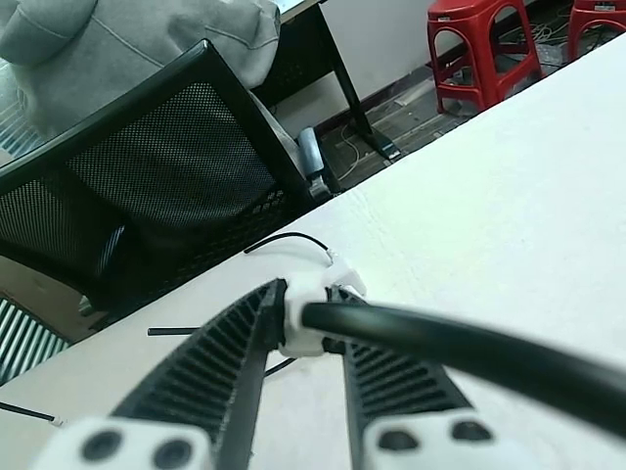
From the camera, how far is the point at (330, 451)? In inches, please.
Approximately 11.4 inches.

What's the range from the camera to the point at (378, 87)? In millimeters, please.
Approximately 2329 millimeters.

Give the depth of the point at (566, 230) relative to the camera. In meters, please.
Approximately 0.342 meters.

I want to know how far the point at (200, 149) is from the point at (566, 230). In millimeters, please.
Approximately 541 millimeters.

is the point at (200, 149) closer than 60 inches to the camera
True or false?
True.

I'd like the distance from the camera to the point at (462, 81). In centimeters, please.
Approximately 208.4 centimeters.

